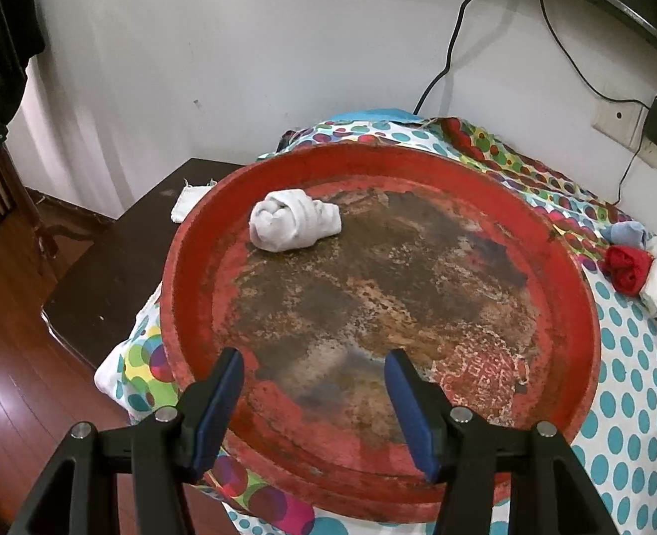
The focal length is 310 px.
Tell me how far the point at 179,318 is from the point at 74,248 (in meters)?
1.274

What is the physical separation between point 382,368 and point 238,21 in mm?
575

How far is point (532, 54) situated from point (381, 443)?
50.4cm

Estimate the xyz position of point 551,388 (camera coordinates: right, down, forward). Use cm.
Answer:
(16.1, 8.5, 16.4)

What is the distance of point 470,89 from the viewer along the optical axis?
372 millimetres

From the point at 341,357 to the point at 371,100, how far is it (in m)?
0.422

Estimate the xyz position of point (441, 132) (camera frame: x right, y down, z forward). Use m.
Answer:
(0.165, -0.196, 0.395)

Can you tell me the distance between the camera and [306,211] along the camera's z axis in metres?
0.229

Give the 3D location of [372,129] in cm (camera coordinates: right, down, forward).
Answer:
(5.9, -17.8, 36.6)

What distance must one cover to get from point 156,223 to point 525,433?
57.1 cm

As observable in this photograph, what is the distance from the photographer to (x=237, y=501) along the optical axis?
0.126 m

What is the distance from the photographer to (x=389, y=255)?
0.248 meters

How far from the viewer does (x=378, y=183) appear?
320mm

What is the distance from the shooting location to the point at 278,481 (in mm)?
101

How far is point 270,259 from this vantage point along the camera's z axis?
237 millimetres

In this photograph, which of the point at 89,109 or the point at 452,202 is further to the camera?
the point at 89,109

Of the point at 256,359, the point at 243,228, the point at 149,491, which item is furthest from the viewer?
the point at 243,228

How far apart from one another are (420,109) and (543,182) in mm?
226

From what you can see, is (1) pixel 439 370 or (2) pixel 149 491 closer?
(2) pixel 149 491

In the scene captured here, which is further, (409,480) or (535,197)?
(535,197)

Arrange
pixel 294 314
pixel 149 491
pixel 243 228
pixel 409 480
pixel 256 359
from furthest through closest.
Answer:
pixel 243 228, pixel 294 314, pixel 256 359, pixel 409 480, pixel 149 491

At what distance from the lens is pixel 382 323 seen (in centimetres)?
20.3

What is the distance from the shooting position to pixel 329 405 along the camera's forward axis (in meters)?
0.163
